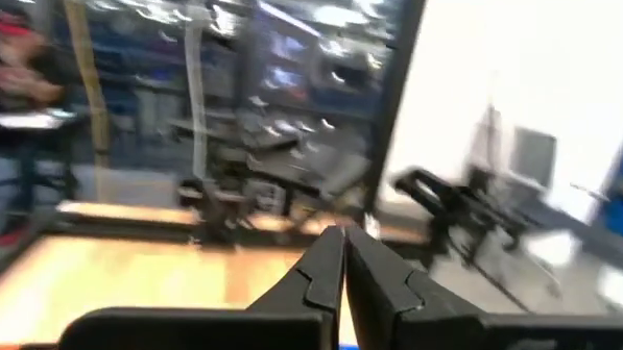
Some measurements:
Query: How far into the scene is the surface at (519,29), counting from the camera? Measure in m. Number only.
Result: 2.475
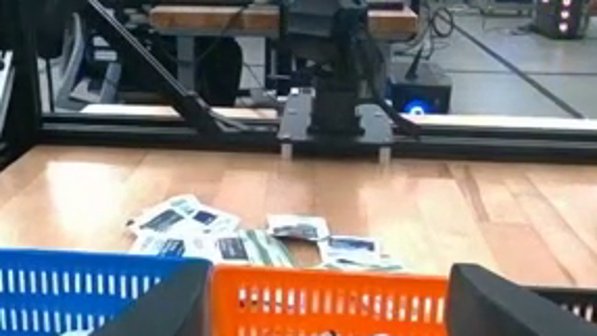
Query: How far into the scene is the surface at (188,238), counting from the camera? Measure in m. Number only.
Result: 0.530
